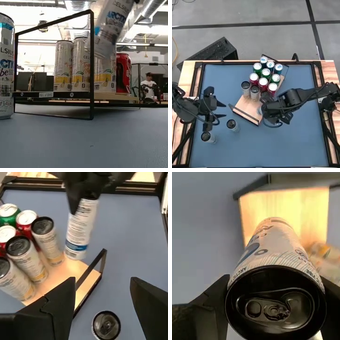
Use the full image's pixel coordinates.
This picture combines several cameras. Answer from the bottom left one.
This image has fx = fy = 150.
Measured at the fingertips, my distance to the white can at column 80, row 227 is 23.8 centimeters.
